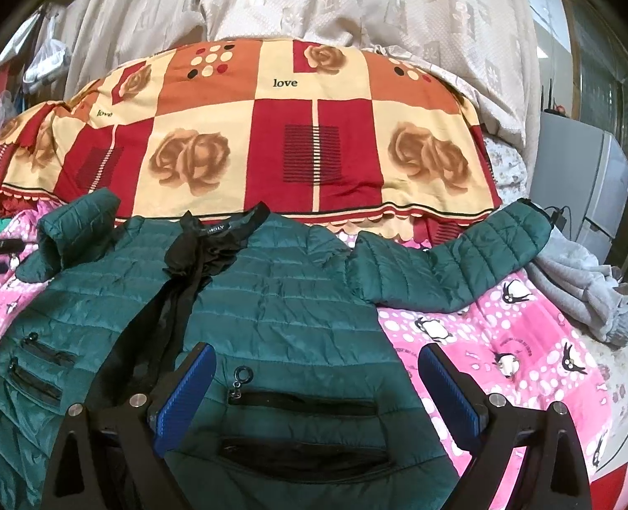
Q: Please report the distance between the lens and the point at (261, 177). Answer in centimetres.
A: I'd estimate 49.2 cm.
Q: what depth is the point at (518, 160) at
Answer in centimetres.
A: Around 57.6 cm.
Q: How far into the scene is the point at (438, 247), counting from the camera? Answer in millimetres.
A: Roughly 454 mm.
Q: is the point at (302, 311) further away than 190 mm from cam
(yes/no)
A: yes
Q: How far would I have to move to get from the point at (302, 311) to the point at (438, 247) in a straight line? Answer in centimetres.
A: Roughly 32.7 cm in a straight line.
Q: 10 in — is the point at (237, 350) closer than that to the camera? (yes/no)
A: yes
